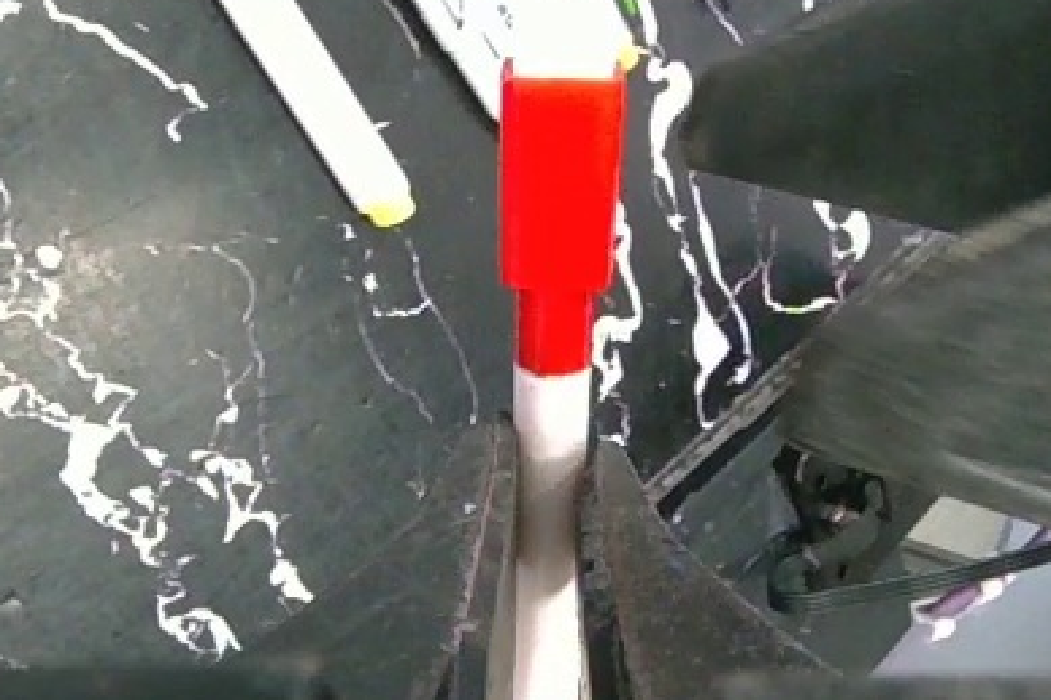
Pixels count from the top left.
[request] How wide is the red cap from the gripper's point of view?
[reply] 0.012 m
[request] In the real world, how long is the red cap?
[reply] 0.034 m
